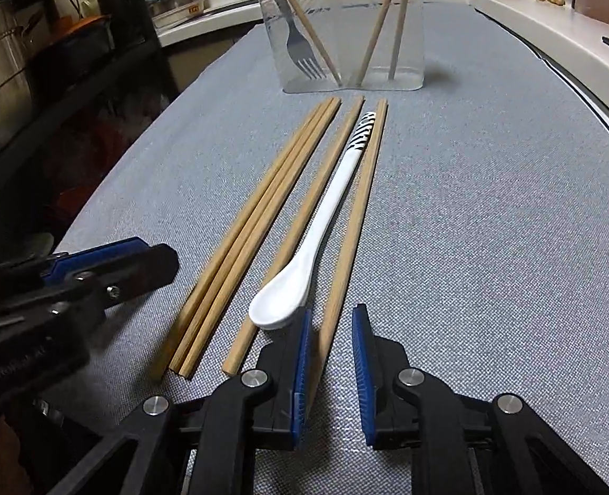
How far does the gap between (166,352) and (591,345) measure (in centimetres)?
19.2

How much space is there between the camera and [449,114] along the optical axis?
0.222m

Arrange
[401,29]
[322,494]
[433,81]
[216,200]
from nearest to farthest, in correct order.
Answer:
1. [322,494]
2. [216,200]
3. [401,29]
4. [433,81]

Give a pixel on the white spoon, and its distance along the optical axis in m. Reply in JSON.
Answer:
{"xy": [319, 231], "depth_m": 0.162}

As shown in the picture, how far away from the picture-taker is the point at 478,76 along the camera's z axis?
26.3 centimetres

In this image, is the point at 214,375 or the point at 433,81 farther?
the point at 433,81

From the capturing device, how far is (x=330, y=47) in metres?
0.258

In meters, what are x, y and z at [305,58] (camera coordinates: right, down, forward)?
(-0.002, -0.180, 0.273)

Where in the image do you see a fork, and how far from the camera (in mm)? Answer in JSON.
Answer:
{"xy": [301, 47], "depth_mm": 265}

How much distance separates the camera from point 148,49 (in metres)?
0.680

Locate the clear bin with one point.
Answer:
[341,5]

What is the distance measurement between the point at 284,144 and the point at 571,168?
0.688ft

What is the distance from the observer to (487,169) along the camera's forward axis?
0.568 ft

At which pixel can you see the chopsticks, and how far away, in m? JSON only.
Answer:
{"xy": [246, 231], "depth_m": 0.174}

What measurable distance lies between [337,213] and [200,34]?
80.7cm

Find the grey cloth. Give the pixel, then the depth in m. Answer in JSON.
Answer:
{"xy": [514, 221], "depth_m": 0.145}

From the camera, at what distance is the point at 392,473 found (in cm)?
8.8

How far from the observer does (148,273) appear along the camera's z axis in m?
0.125

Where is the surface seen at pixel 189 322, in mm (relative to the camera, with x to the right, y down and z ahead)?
(-55, 36, 145)

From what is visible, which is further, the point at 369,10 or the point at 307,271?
the point at 369,10

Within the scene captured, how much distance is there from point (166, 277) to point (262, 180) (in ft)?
0.316

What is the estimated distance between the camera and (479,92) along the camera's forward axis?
239 millimetres
